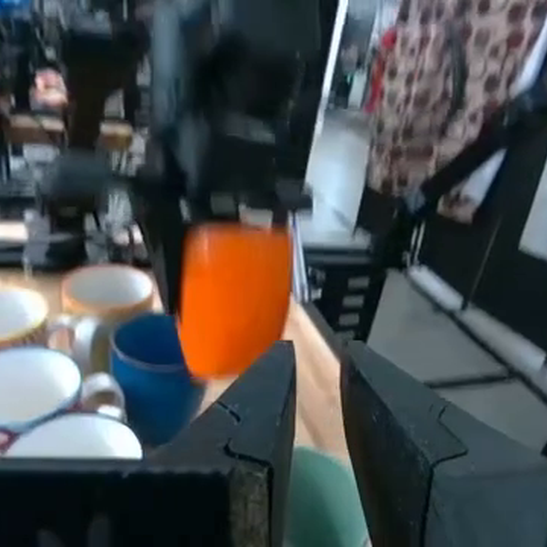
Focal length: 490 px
**With the gripper opened to 7 inches, will the orange mug at column 236, row 280 fit between the fingers? Write 1 for yes and 0 for no.**
1

**How much length does the orange mug at column 236, row 280 have (inches)? No need to be exact. Digits only.**
4

**Which of the orange mug at column 236, row 280 or the blue mug at column 161, row 389 is the shorter distance from the camera?**
orange mug

